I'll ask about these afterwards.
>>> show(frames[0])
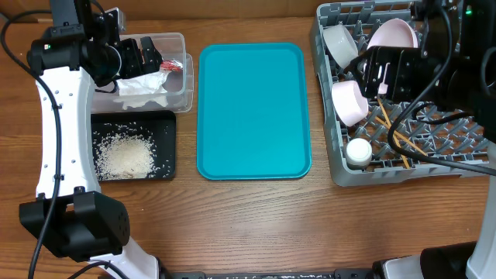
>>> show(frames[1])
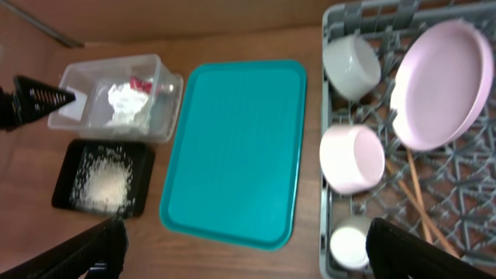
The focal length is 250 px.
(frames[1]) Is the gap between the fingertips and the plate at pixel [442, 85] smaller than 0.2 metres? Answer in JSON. {"estimate": false}
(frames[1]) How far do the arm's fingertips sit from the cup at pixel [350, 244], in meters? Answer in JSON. {"estimate_m": 0.318}
